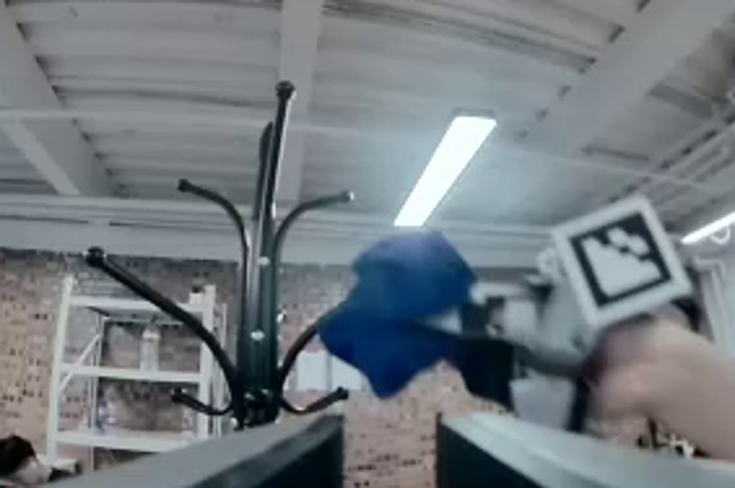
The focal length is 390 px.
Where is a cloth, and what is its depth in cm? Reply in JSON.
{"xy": [406, 279], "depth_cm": 24.9}
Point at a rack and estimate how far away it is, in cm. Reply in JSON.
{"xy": [250, 367], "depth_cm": 39.7}
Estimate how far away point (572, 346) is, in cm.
21.4
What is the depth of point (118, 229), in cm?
274.7
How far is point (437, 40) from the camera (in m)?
1.771
